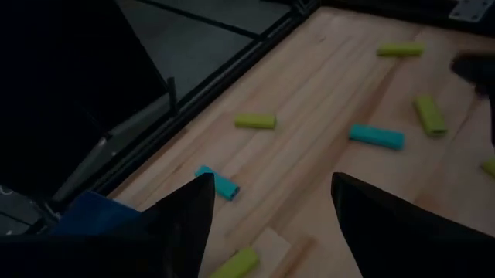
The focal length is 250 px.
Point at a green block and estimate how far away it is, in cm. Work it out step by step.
Pixel: (427, 108)
Edge pixels: (421, 120), (440, 112)
Size in the image = √((440 − 421)² + (120 − 112)²) = 21 px
True size ≈ 3.1 cm
Distance from the camera = focal length × true size ÷ size in the image = 250 × 3.1 ÷ 21 = 36.9 cm
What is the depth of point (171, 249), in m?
0.063
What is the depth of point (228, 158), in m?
0.428
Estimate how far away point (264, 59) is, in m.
0.569
